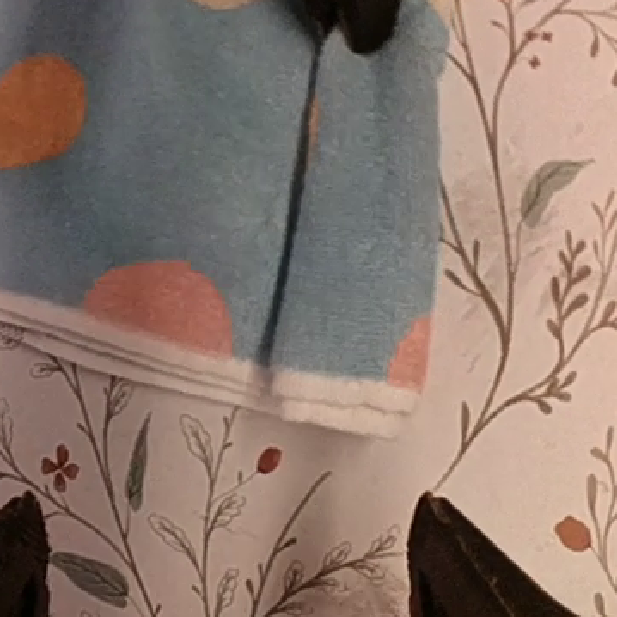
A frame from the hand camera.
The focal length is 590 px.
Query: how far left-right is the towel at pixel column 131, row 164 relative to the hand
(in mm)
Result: Left 29 mm
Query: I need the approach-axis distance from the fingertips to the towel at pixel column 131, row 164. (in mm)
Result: Around 101 mm
